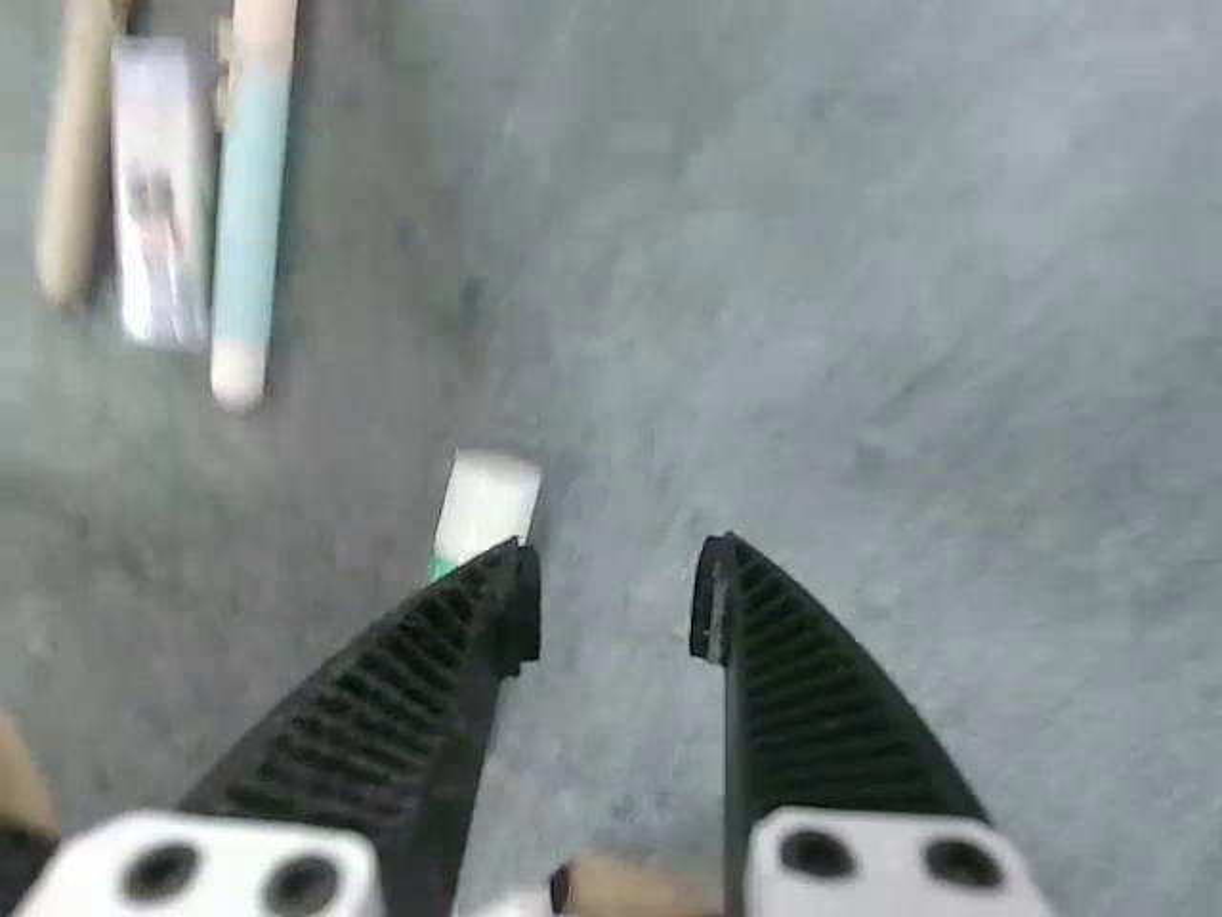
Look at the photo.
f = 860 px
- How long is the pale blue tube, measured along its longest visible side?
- close to 70 mm
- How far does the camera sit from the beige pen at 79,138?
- 174 mm from the camera.
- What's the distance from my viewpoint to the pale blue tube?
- Roughly 168 mm.
